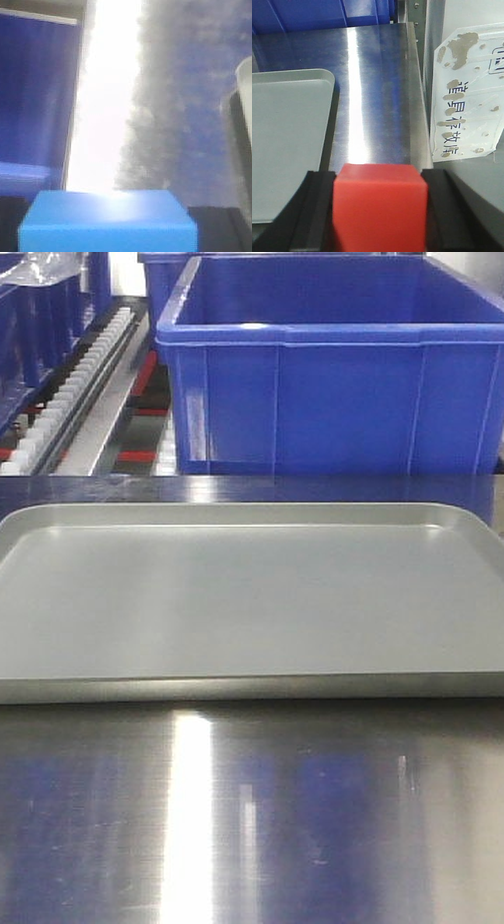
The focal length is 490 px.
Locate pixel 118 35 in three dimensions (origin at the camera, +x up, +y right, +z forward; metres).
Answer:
(0.084, -0.007, 0.453)

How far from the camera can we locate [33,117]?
1.016m

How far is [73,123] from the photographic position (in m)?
0.381

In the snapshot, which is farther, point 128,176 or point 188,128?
point 188,128

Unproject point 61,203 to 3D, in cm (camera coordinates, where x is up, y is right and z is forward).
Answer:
(-1.7, -1.4, 10.8)

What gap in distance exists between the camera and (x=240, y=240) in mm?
104

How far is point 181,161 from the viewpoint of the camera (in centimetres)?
37.0

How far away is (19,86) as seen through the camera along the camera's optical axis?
1063 mm

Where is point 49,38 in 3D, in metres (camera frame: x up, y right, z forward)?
(0.211, -0.182, 1.172)

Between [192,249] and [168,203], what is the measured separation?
17 mm

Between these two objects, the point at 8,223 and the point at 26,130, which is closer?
the point at 8,223

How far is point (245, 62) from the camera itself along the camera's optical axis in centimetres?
42.9

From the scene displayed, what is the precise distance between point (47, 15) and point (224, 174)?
0.345 m

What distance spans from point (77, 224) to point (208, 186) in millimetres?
278

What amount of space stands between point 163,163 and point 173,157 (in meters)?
0.010

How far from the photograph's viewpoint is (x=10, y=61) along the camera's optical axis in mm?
1105

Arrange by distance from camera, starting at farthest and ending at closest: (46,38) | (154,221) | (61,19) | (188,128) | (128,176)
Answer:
(46,38) → (61,19) → (188,128) → (128,176) → (154,221)

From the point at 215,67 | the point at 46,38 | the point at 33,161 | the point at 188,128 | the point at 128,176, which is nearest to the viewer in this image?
the point at 128,176

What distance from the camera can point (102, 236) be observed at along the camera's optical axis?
9.0cm

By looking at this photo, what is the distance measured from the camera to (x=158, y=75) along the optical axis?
0.428m

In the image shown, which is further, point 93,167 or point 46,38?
point 46,38

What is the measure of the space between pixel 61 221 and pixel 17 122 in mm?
935
